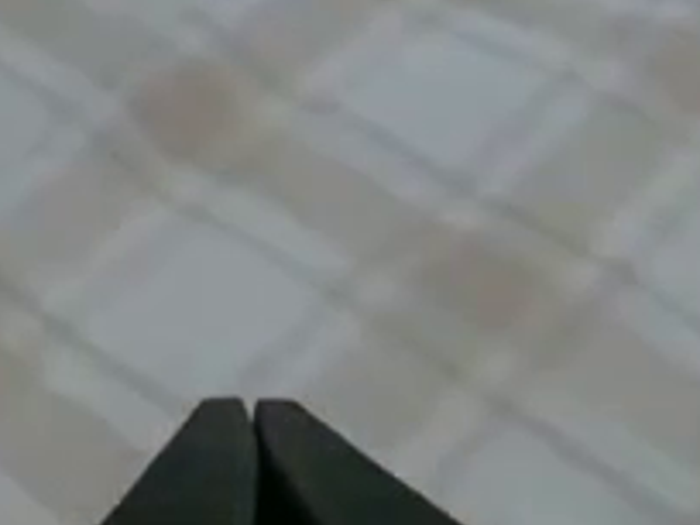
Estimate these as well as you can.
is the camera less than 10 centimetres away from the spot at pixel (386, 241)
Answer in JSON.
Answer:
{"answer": false}
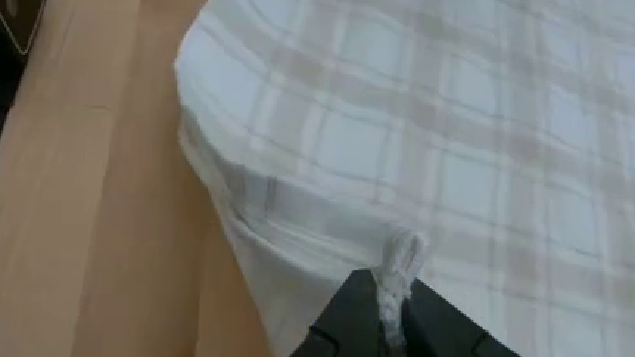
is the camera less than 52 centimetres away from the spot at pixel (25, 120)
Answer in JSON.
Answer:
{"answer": true}
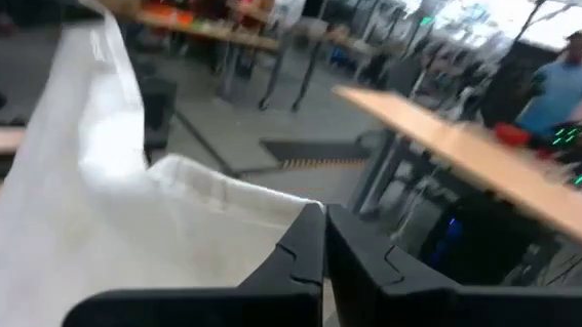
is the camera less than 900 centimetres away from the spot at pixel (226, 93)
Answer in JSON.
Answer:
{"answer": true}
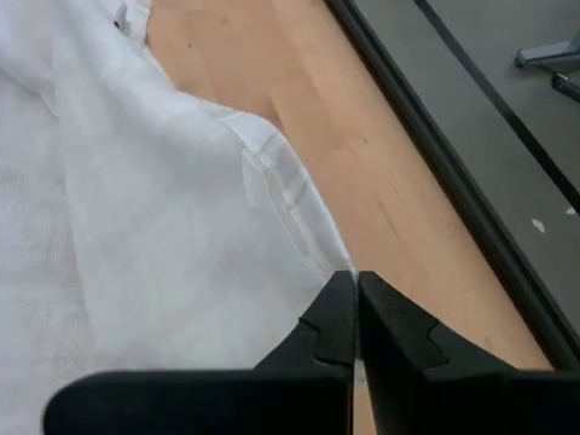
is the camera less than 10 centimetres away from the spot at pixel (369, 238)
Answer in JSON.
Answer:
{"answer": false}
